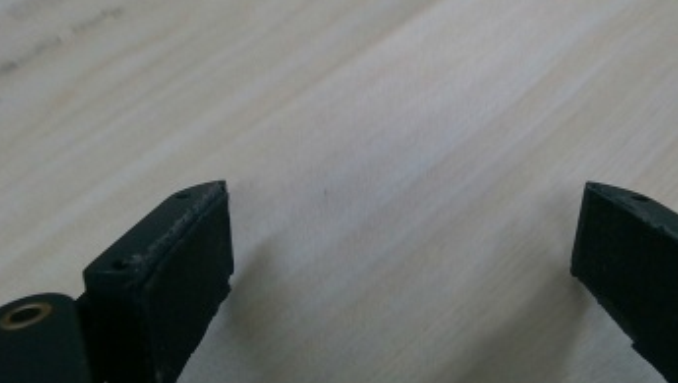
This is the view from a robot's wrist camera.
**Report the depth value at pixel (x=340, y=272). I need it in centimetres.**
About 10.8 centimetres

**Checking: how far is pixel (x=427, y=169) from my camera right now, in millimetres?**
About 117 millimetres

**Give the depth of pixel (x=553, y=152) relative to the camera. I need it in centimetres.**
About 11.5 centimetres

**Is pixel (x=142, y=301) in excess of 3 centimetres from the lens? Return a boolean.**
True

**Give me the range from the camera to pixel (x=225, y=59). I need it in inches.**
About 5.5 inches

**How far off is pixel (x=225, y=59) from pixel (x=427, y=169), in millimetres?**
About 76 millimetres

